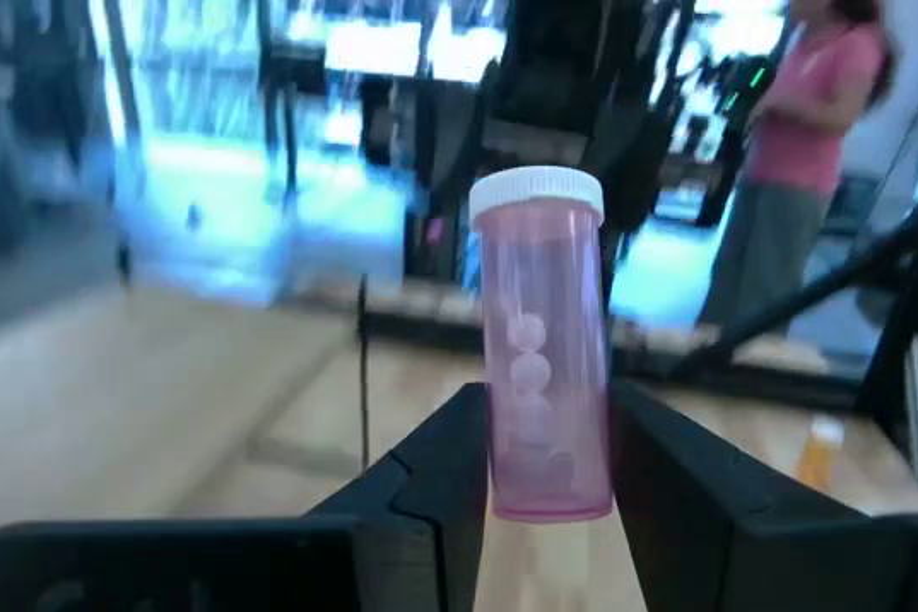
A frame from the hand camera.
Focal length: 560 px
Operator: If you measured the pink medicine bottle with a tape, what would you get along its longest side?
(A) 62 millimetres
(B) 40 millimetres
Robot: (A)
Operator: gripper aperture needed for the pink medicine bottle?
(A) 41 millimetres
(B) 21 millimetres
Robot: (B)
